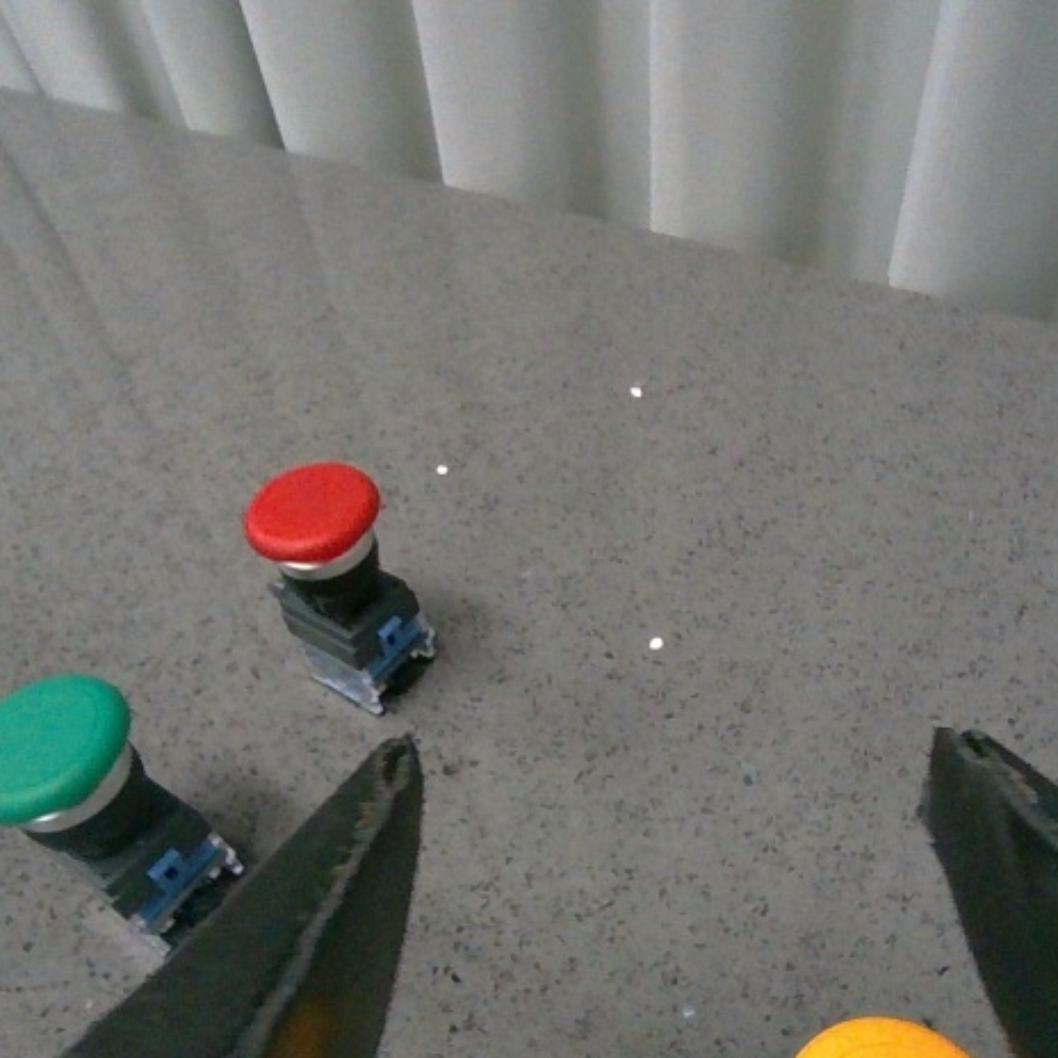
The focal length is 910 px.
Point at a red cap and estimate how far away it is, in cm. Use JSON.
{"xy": [313, 511], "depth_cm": 25.0}
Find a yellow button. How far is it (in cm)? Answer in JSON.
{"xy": [860, 1054], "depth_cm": 14.7}
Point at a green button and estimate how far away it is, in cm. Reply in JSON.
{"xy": [46, 746], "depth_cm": 20.4}
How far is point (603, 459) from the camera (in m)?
0.38
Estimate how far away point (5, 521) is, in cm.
38.1
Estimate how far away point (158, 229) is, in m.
0.58
